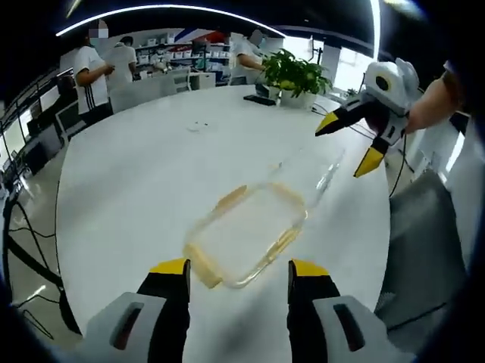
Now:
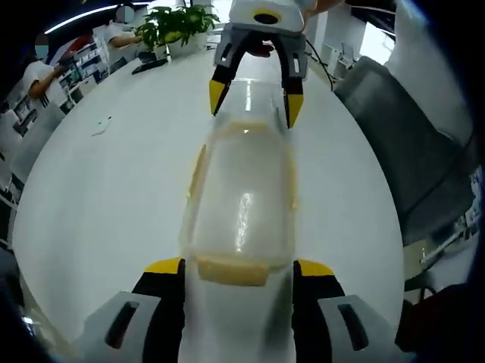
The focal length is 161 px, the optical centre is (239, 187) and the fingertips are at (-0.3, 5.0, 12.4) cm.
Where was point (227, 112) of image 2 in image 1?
[283, 172]
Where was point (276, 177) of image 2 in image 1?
[276, 234]
